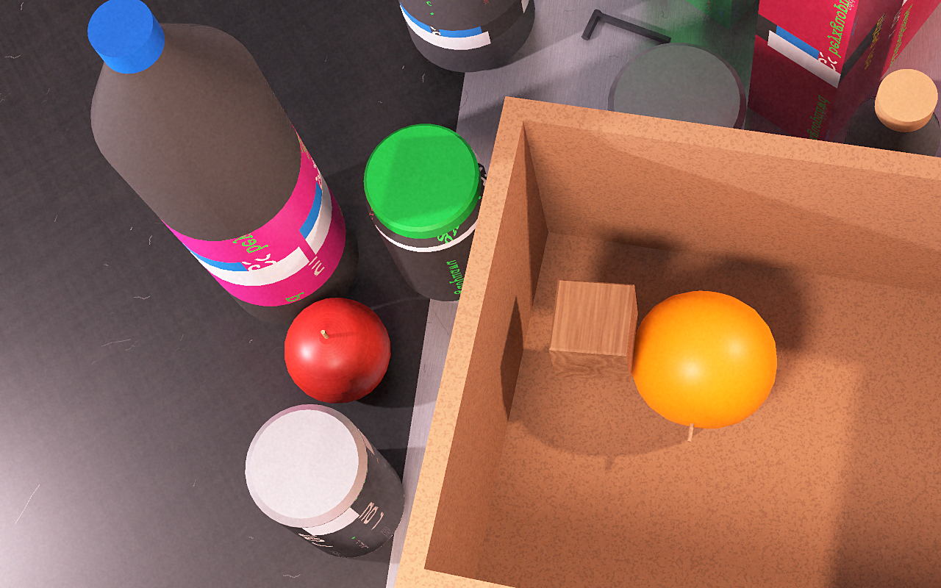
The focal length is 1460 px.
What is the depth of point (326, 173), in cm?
95.6
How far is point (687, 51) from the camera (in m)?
0.909
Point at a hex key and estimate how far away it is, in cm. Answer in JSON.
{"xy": [622, 25], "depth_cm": 95.5}
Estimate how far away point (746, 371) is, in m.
0.801
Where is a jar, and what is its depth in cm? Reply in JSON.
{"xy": [426, 205], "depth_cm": 80.2}
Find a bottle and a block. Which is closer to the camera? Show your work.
Bottle: pixel (218, 161), depth ≈ 70.4 cm
Block: pixel (593, 330), depth ≈ 79.5 cm
Compare the depths: 70.4 < 79.5
Closer: bottle
